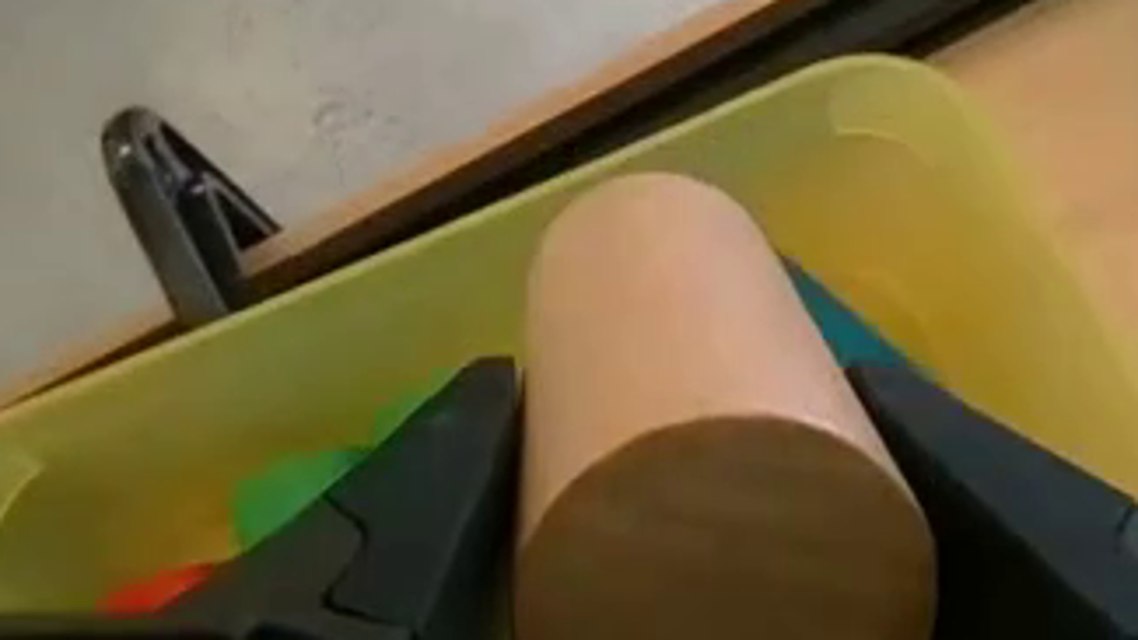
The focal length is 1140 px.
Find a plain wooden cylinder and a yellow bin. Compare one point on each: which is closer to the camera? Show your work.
Plain wooden cylinder: at (716, 484), depth ~ 7.4 cm
Yellow bin: at (1017, 250), depth ~ 17.0 cm
Compare the depths: 7.4 < 17.0
Answer: plain wooden cylinder
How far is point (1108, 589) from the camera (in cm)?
6.3
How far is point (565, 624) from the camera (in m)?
0.076
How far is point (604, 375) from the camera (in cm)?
8.3
